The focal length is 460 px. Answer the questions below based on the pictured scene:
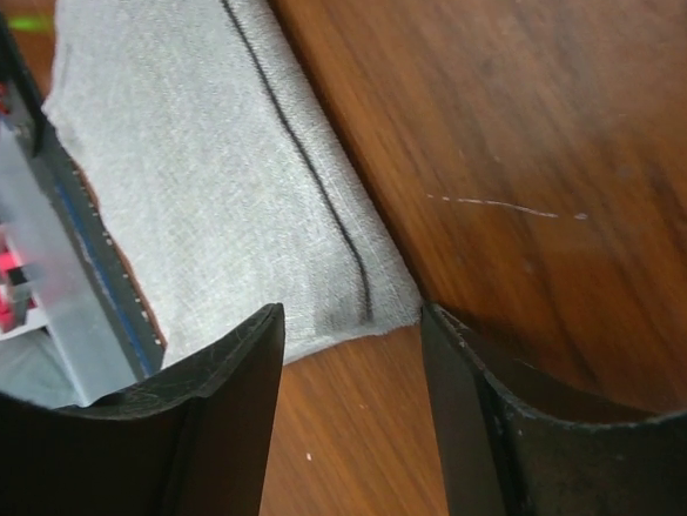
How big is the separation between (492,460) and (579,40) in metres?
0.084

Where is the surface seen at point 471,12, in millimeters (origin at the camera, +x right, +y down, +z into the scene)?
(30, -58, 108)

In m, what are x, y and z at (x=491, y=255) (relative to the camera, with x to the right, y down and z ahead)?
(0.041, -0.001, 0.127)

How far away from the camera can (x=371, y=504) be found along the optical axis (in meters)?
0.225

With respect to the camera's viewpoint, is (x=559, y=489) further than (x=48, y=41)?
No

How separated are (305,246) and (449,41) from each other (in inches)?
3.43

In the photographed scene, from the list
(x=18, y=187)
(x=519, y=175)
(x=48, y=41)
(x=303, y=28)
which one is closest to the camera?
(x=519, y=175)

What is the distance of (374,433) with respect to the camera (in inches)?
7.89

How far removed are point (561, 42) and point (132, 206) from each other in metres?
0.282

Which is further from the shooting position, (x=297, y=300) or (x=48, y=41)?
(x=48, y=41)

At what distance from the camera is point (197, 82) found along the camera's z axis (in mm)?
196

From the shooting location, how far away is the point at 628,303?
0.105 meters

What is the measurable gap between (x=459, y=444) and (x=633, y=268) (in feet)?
0.181

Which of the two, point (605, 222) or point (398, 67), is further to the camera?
point (398, 67)

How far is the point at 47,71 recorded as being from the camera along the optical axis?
35.5 cm

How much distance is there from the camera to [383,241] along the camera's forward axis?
148 mm

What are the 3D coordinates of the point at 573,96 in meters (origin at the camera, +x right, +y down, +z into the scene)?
(0.050, -0.035, 0.098)

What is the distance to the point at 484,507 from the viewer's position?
0.077 metres

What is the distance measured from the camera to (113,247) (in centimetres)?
38.8

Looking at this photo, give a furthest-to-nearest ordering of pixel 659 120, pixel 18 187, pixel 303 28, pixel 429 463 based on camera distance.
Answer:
1. pixel 18 187
2. pixel 429 463
3. pixel 303 28
4. pixel 659 120

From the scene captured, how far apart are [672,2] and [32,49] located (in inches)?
16.90

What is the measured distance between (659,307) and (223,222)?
0.178 m

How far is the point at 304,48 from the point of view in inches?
5.95
